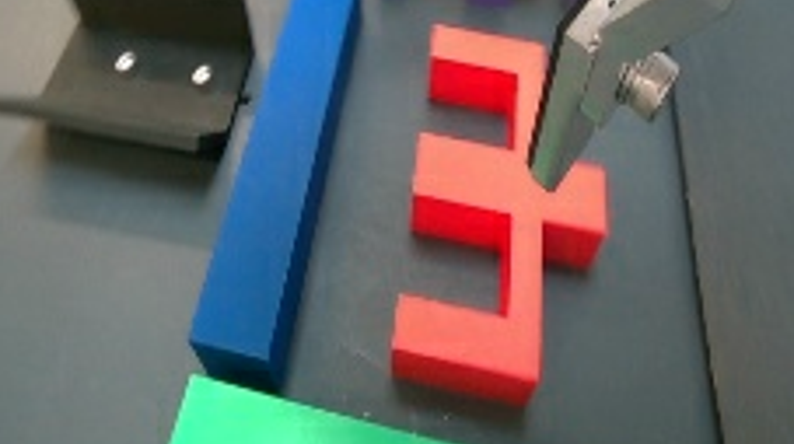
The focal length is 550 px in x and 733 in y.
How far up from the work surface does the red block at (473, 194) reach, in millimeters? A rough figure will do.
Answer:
31 millimeters
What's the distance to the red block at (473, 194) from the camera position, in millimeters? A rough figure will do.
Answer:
287 millimeters
